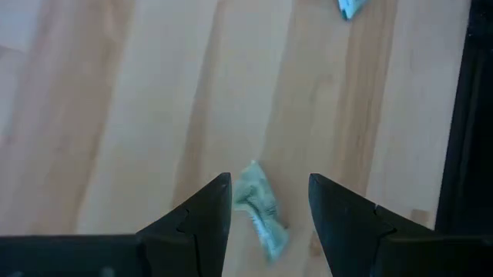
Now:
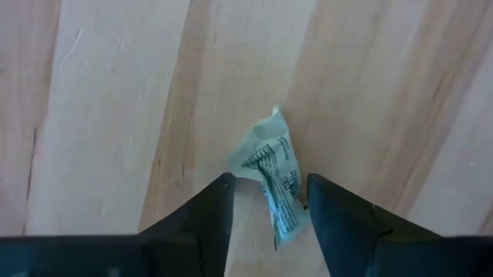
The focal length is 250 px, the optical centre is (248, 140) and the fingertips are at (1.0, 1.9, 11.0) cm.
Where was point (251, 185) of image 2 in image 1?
[243, 217]
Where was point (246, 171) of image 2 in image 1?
[239, 206]
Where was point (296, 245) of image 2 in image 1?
[281, 258]
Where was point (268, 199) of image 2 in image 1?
[257, 225]
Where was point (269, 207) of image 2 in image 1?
[257, 232]
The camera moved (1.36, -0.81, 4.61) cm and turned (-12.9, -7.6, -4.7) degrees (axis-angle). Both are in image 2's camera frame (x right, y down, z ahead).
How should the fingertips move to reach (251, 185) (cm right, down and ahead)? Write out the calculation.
Same point in image 1: (243, 217)
Lens distortion: small
With the camera's turn undone = (243, 217) rotated by (12.9, 7.6, 4.7) degrees = (272, 159)
Disparity in y = 159 - 185 = -26 px
Pixels from centre = 159 - 140 = 19 px
Depth = (focal length * move down - pixels from centre * move ahead) / disparity = (250 * (-0.81) - 19 * 4.61) / (-26) = (-202.5 - 87.59) / (-26) = -290.09 / (-26) = 11.2 cm
Right of the camera = (x - centre x) * depth / focal length = (251 - 248) * 11.2 / 250 = 0.1 cm
Down from the camera = (y - centre y) * depth / focal length = (185 - 140) * 11.2 / 250 = 2.0 cm
From the fingertips = (right, down, depth) - fingertips = (0.1, 2.0, 11.2) - (1.0, 1.9, 11.0) = (-0.9, 0.1, 0.2) cm
If I closed now, would that point be between the fingertips? yes
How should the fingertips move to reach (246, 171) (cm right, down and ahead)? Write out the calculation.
Same point in image 1: (239, 206)
Lens distortion: small
With the camera's turn undone = (239, 206) rotated by (12.9, 7.6, 4.7) degrees = (269, 149)
Disparity in x = 269 - 246 = 23 px
Pixels from centre = 269 - 248 = 21 px
Depth = (focal length * move right - pixels from centre * move ahead) / disparity = (250 * 1.36 - 21 * 4.61) / 23 = (340 - 96.81) / 23 = 243.19 / 23 = 10.6 cm
Right of the camera = (x - centre x) * depth / focal length = (246 - 248) * 10.6 / 250 = -0.1 cm
Down from the camera = (y - centre y) * depth / focal length = (171 - 140) * 10.6 / 250 = 1.3 cm
From the fingertips = (right, down, depth) - fingertips = (-0.1, 1.3, 10.6) - (1.0, 1.9, 11.0) = (-1.1, -0.6, -0.4) cm
If I closed now, would that point be between the fingertips? yes
